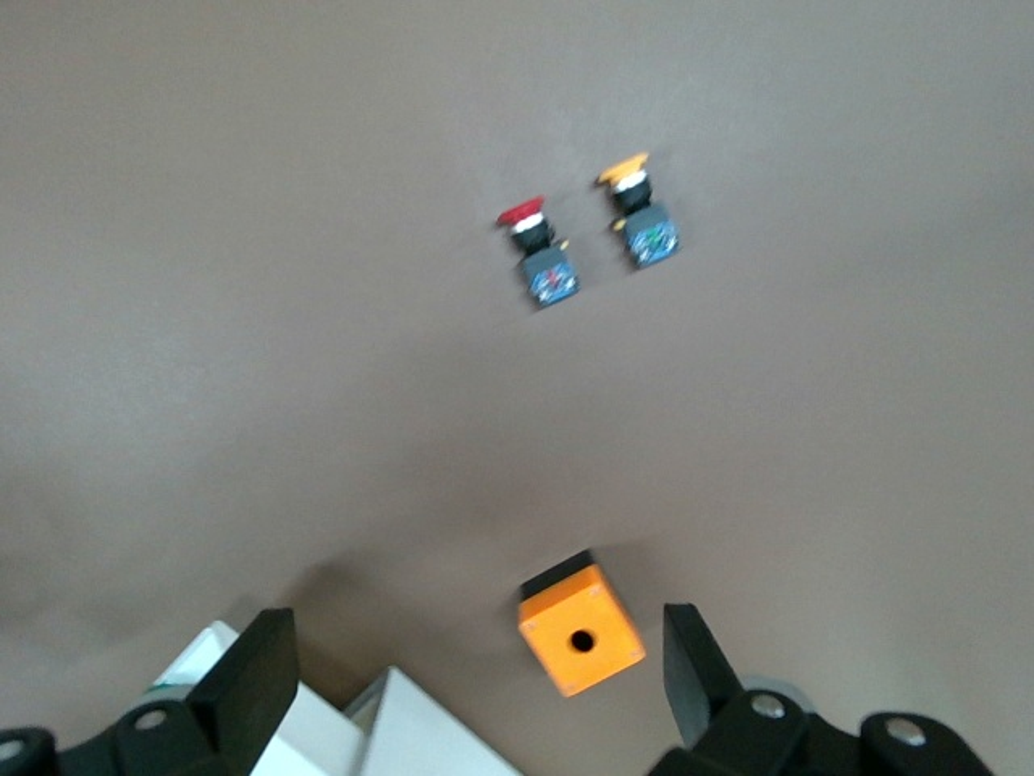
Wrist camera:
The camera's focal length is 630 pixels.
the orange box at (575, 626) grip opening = 80 millimeters.
